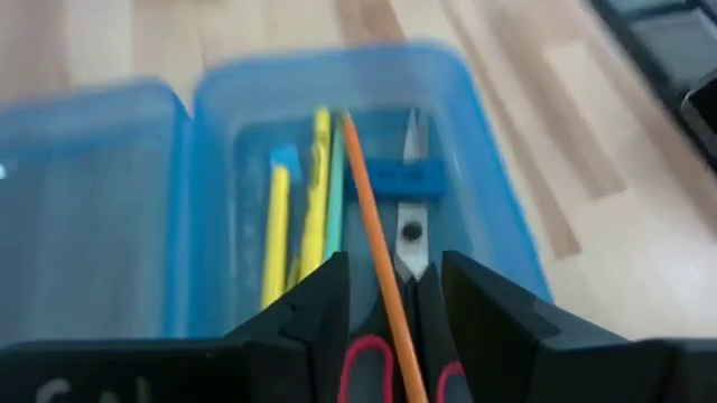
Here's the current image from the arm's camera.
[request] If the yellow pencils near <276, 228> slid a bit rightward in the camera's view, would the room between it and the gripper become smaller or larger?
[reply] smaller
[request] A curtain is lowered over the photo from its top edge. Which of the orange pencil near <375, 242> or the small blue eraser near <404, 177> gets covered first?
[reply] the small blue eraser
[request] If a divider is placed between the red-handled scissors near <409, 224> and the yellow pencils near <276, 228>, on which side of it in the image does the red-handled scissors near <409, 224> end up, right or left?
[reply] right
